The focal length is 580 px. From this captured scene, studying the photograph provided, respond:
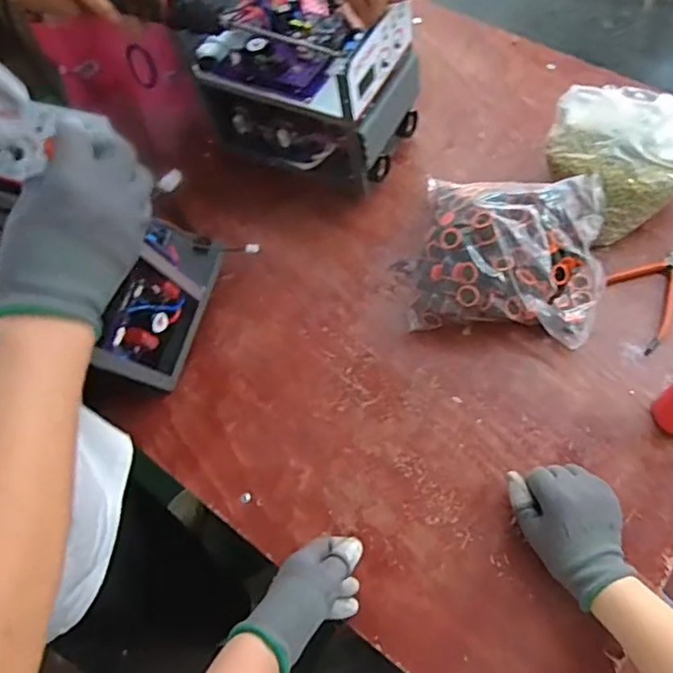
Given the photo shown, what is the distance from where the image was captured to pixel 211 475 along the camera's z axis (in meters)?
0.613

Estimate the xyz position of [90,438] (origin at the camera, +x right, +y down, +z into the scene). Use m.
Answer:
(-0.237, 0.102, 0.590)

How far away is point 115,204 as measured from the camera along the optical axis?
0.401 m

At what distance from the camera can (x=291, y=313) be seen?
69.0cm

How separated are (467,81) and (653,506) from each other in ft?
2.061

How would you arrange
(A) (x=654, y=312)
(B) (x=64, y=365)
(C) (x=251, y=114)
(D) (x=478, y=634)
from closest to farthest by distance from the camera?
(B) (x=64, y=365)
(D) (x=478, y=634)
(A) (x=654, y=312)
(C) (x=251, y=114)

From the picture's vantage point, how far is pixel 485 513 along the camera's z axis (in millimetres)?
553

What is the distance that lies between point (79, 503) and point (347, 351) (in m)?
0.303

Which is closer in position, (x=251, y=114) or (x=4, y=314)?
(x=4, y=314)

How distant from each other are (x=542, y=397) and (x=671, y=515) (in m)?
0.164

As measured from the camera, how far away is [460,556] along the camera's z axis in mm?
538

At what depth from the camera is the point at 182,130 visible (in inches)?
35.25

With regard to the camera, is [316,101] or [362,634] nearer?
[362,634]

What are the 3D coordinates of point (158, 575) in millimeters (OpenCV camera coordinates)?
(-391, 541, 1329)

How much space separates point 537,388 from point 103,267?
43.4 cm

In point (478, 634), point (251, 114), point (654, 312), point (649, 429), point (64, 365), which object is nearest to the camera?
point (64, 365)

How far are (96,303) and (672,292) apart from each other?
0.586 meters

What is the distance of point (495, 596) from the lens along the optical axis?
0.516 meters

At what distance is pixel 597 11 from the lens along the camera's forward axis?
929 millimetres

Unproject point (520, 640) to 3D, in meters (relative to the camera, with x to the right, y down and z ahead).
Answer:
(0.165, 0.271, 0.494)

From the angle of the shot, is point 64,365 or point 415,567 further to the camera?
point 415,567

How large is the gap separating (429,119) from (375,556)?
1.910 feet

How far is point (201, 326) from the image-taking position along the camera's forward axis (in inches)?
27.47
